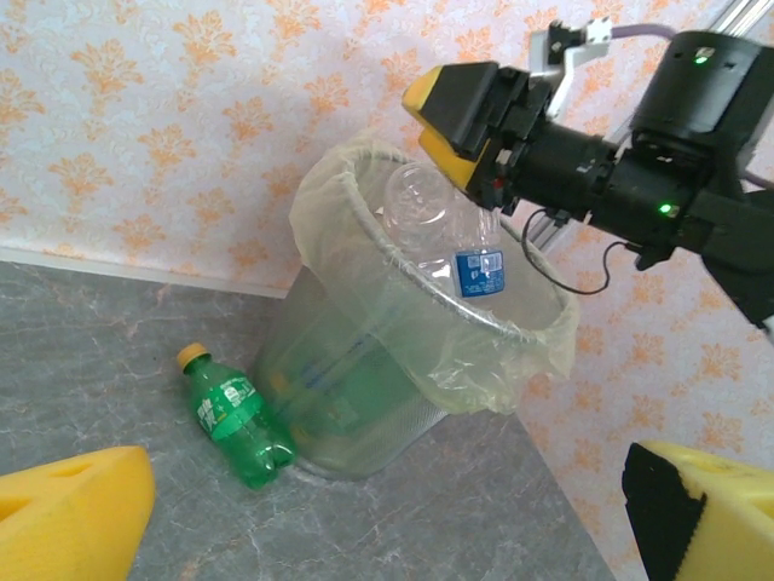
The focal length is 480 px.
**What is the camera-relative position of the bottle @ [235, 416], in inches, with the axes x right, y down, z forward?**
-5.5, 4.7, 17.8

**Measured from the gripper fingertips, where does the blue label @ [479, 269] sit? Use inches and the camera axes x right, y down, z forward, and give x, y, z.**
4.2, -2.3, 16.7

